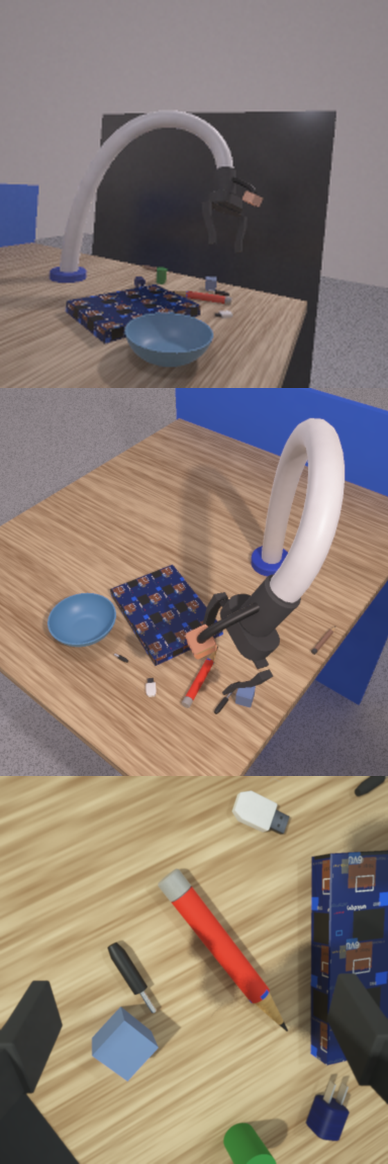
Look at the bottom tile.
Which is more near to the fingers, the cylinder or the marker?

the marker

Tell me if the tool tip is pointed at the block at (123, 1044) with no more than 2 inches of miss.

no

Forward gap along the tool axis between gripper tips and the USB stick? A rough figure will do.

6 inches

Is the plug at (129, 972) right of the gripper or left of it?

left

